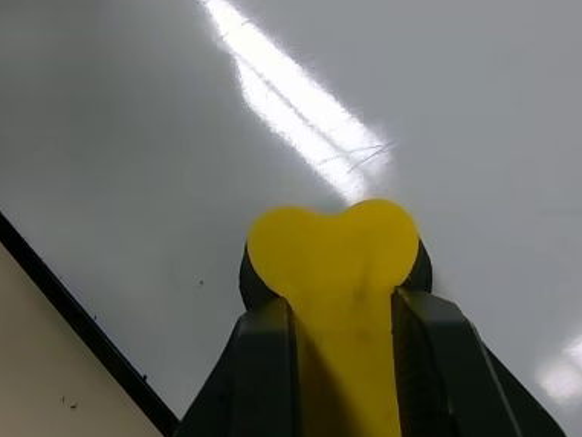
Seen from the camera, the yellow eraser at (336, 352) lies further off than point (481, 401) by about 2.9 centimeters.
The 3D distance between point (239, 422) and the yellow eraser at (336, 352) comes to 3.4 centimeters.
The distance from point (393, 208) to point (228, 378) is 5.1 centimeters.
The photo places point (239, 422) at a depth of 6.6 centimeters.
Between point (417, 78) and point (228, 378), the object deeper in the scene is point (417, 78).
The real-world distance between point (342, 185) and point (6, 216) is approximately 8.0 centimeters.
